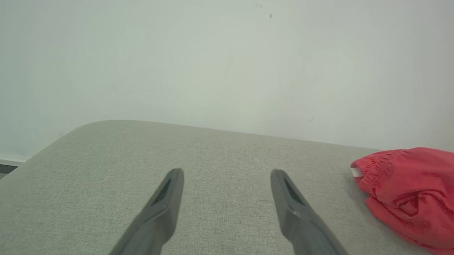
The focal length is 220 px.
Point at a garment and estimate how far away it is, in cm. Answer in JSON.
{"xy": [429, 202], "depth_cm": 21.4}
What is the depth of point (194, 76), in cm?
60.8
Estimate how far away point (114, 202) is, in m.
0.259
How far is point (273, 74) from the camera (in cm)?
60.0
